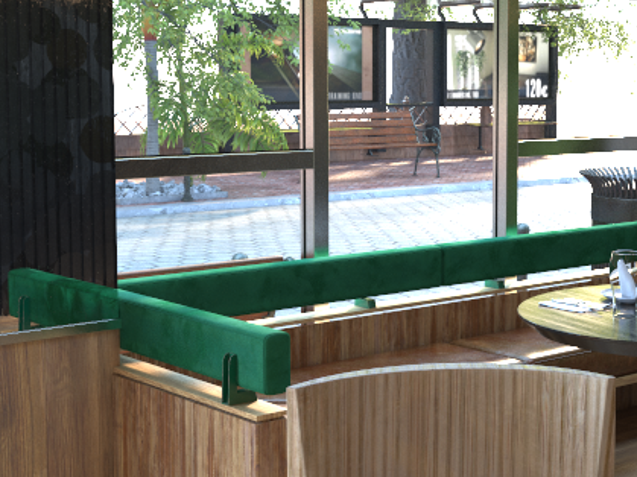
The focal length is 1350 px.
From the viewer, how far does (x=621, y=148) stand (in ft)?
19.7

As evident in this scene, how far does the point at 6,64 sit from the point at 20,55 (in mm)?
47

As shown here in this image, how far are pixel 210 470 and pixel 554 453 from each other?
2037 millimetres

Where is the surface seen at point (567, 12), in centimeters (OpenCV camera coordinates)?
(108, -99, 582)

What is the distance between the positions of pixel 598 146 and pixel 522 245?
728 mm

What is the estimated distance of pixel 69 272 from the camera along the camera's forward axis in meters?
4.16

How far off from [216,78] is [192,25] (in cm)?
20

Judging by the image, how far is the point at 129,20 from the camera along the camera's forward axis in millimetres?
4662

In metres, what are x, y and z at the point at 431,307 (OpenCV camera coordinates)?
(0.44, 0.27, 5.28)

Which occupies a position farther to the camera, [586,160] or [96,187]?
[586,160]

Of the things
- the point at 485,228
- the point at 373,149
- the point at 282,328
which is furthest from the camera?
the point at 485,228

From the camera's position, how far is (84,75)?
4114mm

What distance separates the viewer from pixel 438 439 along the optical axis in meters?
1.96

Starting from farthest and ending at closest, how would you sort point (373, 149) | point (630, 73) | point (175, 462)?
point (630, 73) → point (373, 149) → point (175, 462)

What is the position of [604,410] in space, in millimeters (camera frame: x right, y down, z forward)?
(398, 244, 1871)

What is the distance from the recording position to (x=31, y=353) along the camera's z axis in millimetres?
4113

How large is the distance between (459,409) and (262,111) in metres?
3.13

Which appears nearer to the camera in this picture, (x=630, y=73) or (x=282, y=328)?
(x=282, y=328)

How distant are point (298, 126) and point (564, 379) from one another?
3257 millimetres

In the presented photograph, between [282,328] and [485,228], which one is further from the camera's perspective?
[485,228]

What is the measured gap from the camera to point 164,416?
4024mm

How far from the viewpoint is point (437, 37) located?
541cm

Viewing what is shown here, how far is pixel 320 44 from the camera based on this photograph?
16.5ft
